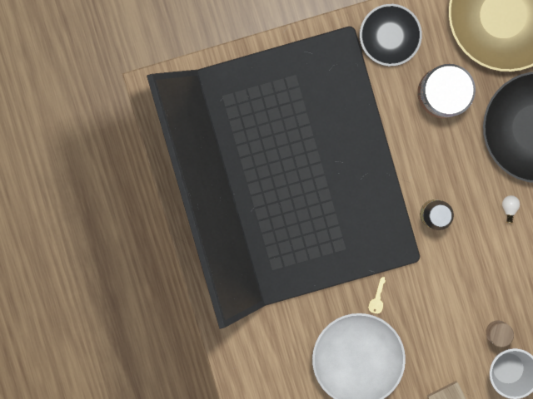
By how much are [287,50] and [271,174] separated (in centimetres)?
18.1

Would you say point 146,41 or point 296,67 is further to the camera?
point 146,41

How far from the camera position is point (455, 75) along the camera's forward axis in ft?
9.589

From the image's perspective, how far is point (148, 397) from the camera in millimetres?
3889

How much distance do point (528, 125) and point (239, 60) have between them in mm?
430

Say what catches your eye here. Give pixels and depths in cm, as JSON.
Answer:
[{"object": "cup", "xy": [512, 373], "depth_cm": 303.6}, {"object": "bowl", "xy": [391, 34], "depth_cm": 302.8}]

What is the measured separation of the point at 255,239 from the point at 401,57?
1.110 ft

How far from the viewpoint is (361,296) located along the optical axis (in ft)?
9.966

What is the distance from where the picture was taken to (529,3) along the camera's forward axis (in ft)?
9.927

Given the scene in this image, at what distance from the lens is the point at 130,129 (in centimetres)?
388.1

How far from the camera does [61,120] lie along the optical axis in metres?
3.881

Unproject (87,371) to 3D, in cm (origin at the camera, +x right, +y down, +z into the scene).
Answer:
(-33.3, 32.2, 388.8)

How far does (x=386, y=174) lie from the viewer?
3.023 m

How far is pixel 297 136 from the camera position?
9.912 feet

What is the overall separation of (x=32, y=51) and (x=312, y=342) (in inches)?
43.00

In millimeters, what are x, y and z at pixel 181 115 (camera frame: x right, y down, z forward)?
(-117, -117, 2889)

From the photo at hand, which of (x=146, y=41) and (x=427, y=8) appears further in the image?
(x=146, y=41)
